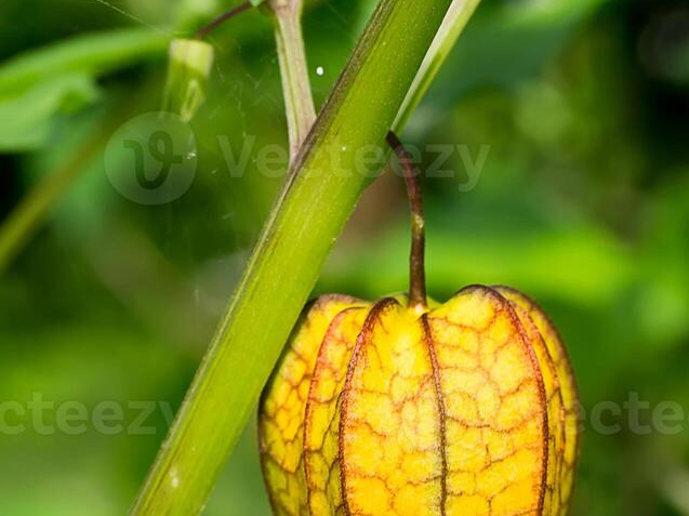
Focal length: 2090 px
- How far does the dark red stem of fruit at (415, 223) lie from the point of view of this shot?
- 157 millimetres
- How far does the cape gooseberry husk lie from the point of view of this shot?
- 153 millimetres
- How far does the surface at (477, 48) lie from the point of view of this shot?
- 229 millimetres
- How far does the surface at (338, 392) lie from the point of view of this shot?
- 155 millimetres
